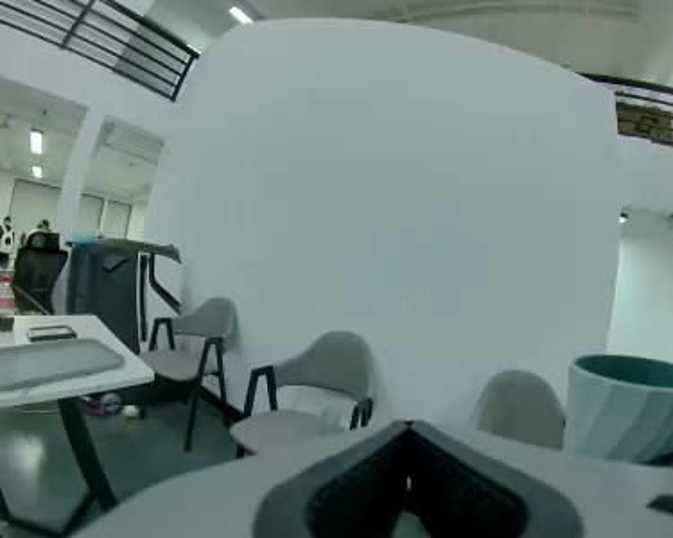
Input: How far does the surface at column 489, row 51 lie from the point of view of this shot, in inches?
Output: Approximately 39.8 in.
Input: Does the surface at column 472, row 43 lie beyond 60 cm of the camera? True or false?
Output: True.
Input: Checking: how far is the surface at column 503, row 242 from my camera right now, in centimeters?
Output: Approximately 90.0 cm.
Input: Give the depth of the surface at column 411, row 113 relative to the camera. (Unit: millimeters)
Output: Approximately 1198 mm.
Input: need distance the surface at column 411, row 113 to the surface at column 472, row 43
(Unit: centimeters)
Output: Approximately 52.6 cm.
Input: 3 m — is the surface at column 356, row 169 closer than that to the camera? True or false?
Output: True.
